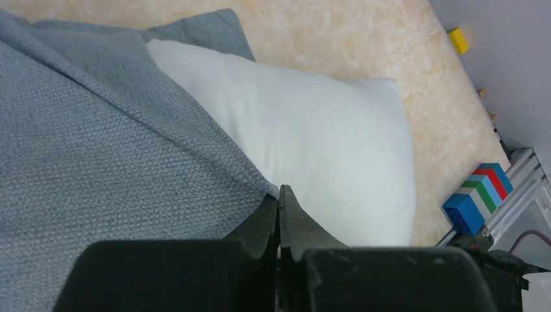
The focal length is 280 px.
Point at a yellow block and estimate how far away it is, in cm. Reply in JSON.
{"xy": [459, 40], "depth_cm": 58.3}
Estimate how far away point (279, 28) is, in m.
0.431
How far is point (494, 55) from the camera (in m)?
0.563
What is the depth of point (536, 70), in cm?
52.2
